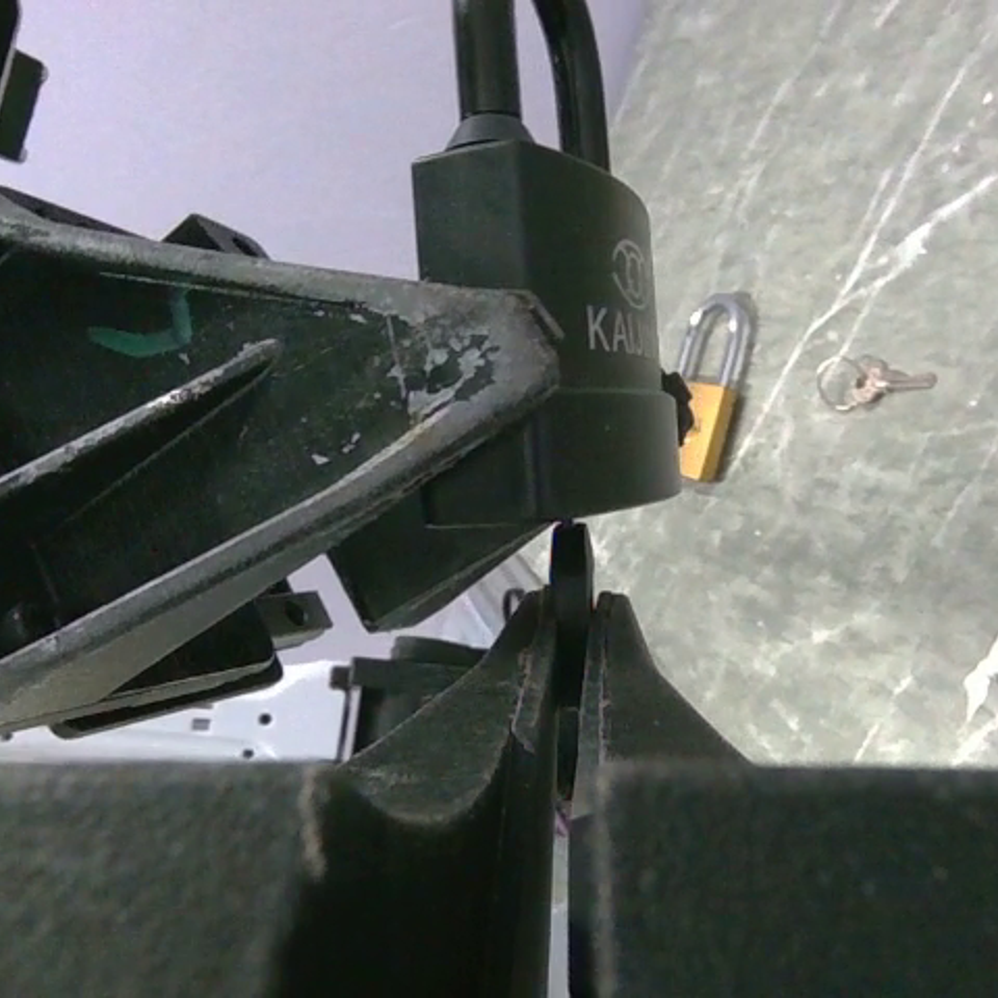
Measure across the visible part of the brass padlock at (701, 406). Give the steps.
Real span: about 10.3 cm
Edges: (684, 478), (728, 294)
Span in the image = sqrt((728 - 684)^2 + (478 - 294)^2) = 189 px
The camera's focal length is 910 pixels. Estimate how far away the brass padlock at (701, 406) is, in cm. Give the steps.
Distance from the camera = focal length * real span / span in the image = 910 * 10.3 / 189 = 49.6 cm
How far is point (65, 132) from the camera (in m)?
0.595
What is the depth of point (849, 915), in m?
0.030
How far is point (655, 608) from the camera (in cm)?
50.9
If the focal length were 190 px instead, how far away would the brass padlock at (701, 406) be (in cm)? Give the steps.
Distance from the camera = focal length * real span / span in the image = 190 * 10.3 / 189 = 10.4 cm
